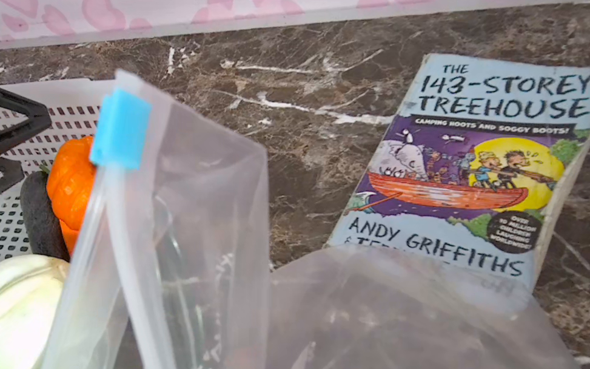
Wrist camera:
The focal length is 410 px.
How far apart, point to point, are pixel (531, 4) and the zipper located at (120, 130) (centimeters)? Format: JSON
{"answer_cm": 47.8}

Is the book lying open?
No, the book is closed.

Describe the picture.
A clear plastic bag with a blue slider is in front of a copy of The 143-Storey Treehouse on a brown marbled surface, beside a white perforated basket holding an orange item and a dark item.

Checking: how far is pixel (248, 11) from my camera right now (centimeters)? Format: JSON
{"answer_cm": 52.2}

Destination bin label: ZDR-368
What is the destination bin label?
The destination bin label is ZDR-368.

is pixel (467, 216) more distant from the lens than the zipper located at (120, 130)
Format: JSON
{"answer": true}

